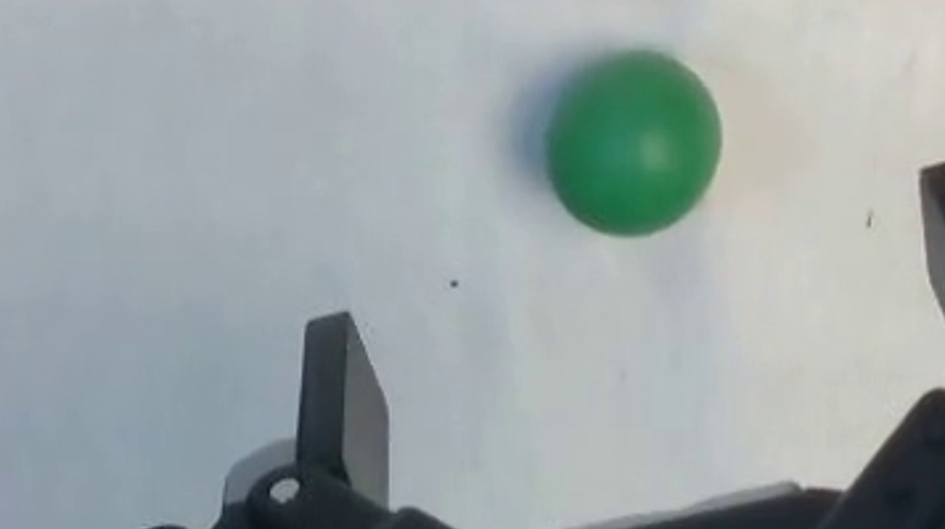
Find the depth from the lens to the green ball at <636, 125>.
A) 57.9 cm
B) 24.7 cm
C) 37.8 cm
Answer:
C)
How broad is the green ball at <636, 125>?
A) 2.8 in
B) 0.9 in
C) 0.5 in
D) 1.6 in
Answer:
D)
